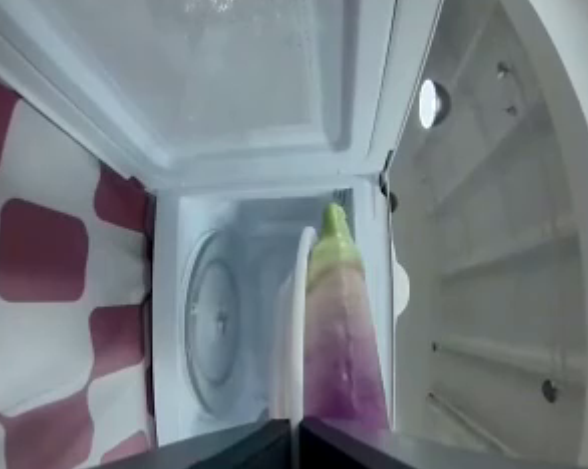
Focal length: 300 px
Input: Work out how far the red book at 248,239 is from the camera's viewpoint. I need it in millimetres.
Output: I'd need a view that shows the red book, and this one doesn't.
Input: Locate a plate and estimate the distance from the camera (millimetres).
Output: 291,317, 123mm
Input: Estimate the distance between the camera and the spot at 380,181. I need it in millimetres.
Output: approximately 284mm
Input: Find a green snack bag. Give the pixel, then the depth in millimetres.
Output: This image doesn't seem to have a green snack bag in it.
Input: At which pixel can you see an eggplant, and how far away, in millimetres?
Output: 342,343, 129mm
